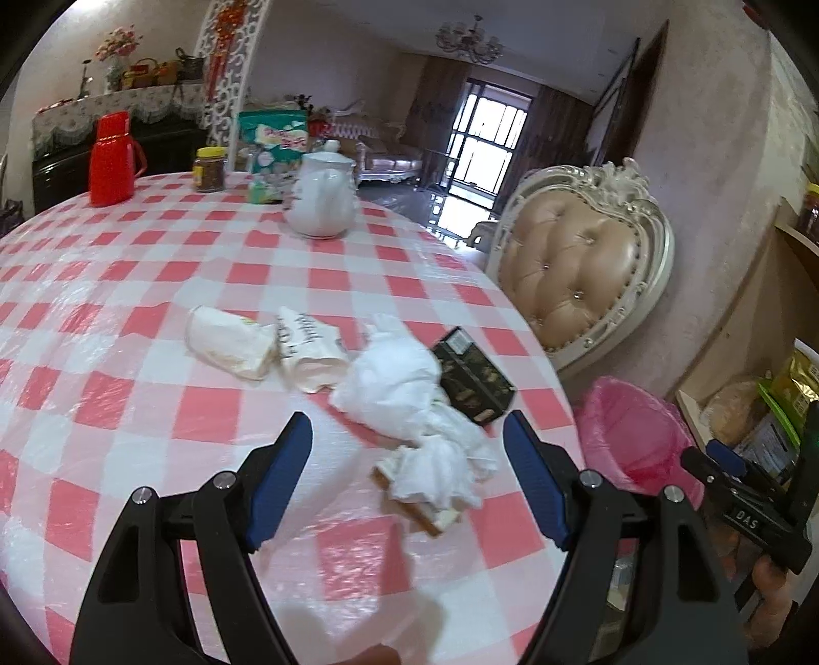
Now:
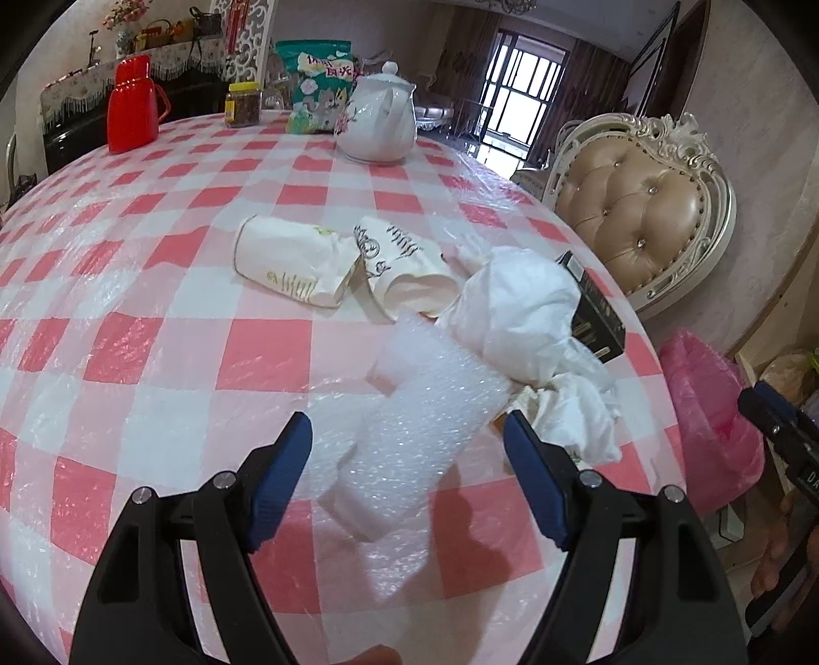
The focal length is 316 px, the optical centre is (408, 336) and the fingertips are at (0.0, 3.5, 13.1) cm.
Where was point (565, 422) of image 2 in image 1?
[416, 476]
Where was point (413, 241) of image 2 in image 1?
[315, 329]
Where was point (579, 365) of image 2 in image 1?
[445, 428]
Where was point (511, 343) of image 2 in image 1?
[382, 412]
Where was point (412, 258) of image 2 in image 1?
[313, 344]
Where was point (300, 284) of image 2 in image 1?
[233, 361]
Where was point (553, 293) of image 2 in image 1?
[414, 372]
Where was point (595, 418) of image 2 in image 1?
[443, 472]
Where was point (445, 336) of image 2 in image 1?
[338, 404]
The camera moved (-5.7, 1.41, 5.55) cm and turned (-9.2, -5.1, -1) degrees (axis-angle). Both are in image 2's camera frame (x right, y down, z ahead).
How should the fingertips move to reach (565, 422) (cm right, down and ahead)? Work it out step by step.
Match in image 1: (416, 476)
Lens distortion: too large to triangulate
Estimated depth ≈ 13.7 cm
Right of the camera ≈ 7.7 cm
Down from the camera ≈ 4.2 cm
From the fingertips = (right, down, depth) - fingertips = (7.7, 4.2, 13.7) - (0.0, 3.5, 13.1) = (7.7, 0.7, 0.6) cm
If I closed now, would that point be between the fingertips? no
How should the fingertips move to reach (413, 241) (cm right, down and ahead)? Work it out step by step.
Match in image 1: (315, 329)
Lens distortion: small
Corrected for the turn = (315, 329) rotated by (9.2, 5.1, 1) degrees = (344, 277)
Shift in x = 344 - 413 = -69 px
Pixels from centre = 344 - 408 = -64 px
Depth = (focal length * move right - pixels from centre * move ahead) / shift = (316 * (-5.7) - (-64) * 5.55) / (-69) = (-1801.2 - (-355.2)) / (-69) = -1446 / (-69) = 21.0 cm
Right of the camera ≈ 0.3 cm
Down from the camera ≈ -6.5 cm
From the fingertips = (right, down, depth) - fingertips = (0.3, -6.5, 21.0) - (0.0, 3.5, 13.1) = (0.3, -10.0, 7.9) cm
If I closed now, would that point be between the fingertips? no
